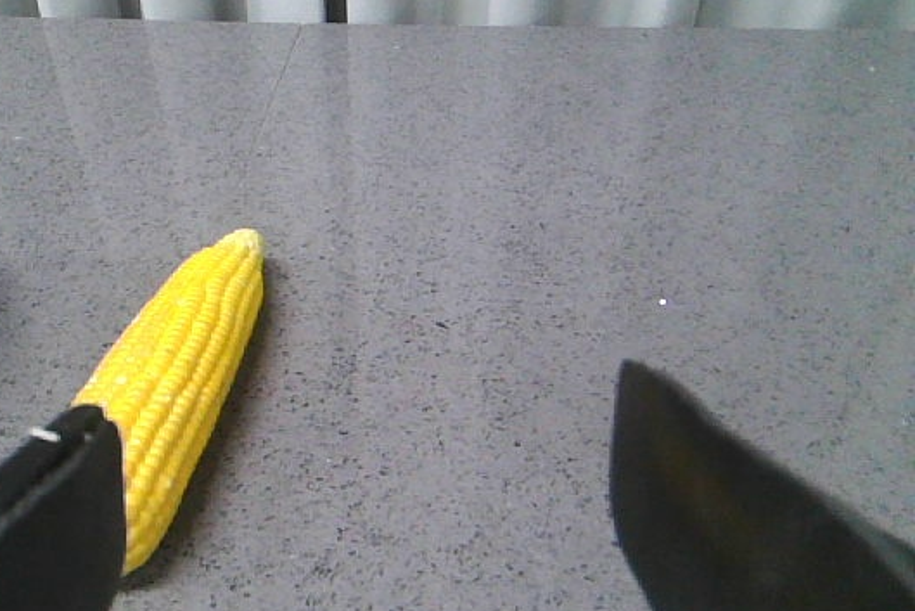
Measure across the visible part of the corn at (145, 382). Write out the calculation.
Physical size ≈ 4.7 cm
Edge pixels: (101, 363), (217, 414)
Size in pixels = √((217 − 101)² + (414 − 363)²) = 127 px
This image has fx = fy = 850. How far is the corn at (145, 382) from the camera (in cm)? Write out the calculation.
Distance from the camera = focal length × physical size / size in pixels = 850 × 4.7 / 127 = 31.5 cm
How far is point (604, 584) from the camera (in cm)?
29.2
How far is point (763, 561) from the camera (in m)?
0.079
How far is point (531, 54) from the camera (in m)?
0.631
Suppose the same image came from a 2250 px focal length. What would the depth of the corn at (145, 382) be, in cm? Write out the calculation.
Distance from the camera = focal length × physical size / size in pixels = 2250 × 4.7 / 127 = 83.3 cm
